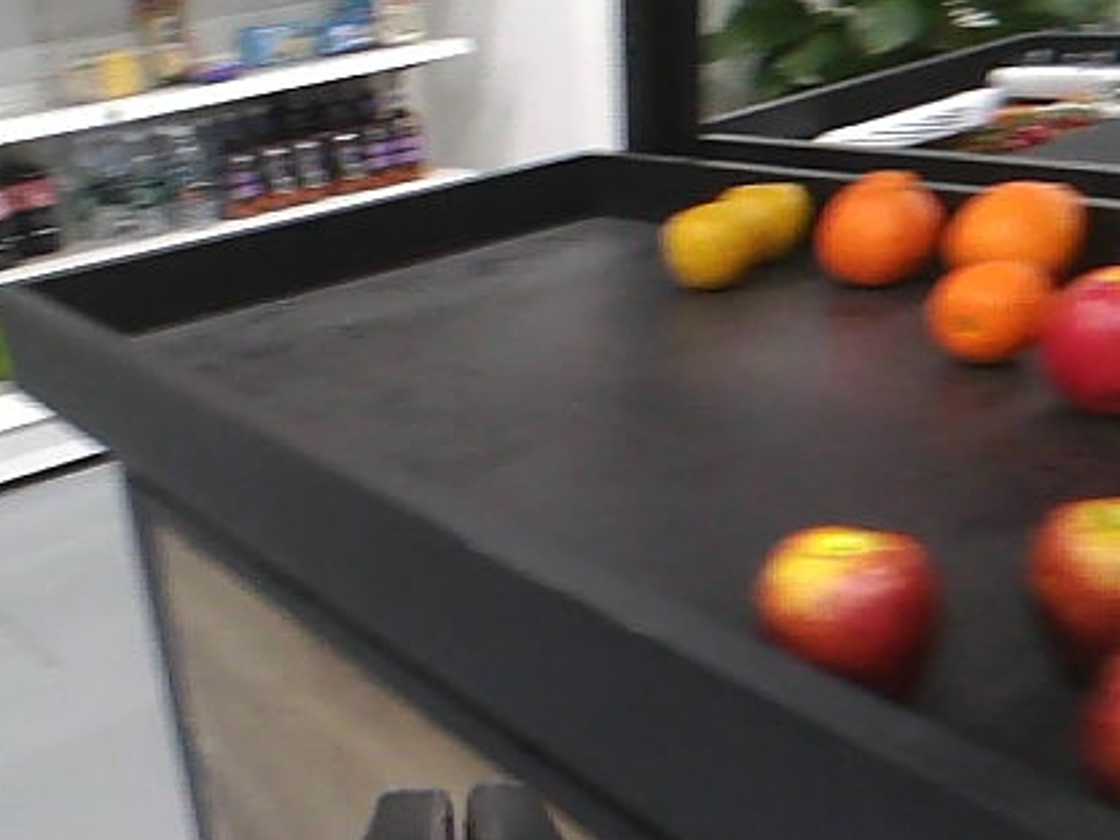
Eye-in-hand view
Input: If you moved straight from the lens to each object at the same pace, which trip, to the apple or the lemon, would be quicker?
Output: the apple
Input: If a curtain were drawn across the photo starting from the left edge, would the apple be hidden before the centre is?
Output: no
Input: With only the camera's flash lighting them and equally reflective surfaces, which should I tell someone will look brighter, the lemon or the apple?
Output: the apple
